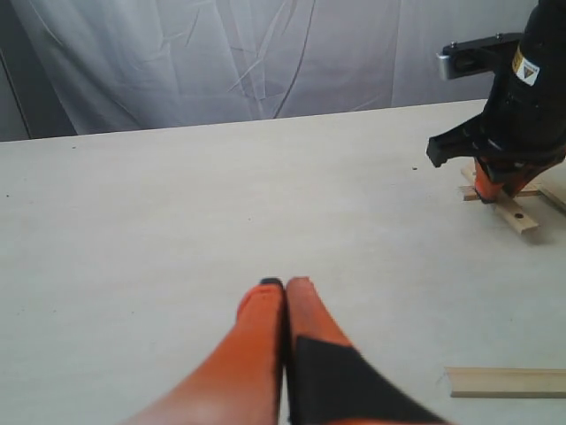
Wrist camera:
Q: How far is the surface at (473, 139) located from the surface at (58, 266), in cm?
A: 41.0 cm
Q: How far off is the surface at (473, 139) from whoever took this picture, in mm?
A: 396 mm
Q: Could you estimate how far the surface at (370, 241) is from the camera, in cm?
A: 44.3 cm
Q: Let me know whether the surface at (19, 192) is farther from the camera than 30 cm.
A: yes
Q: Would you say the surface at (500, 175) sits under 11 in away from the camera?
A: no
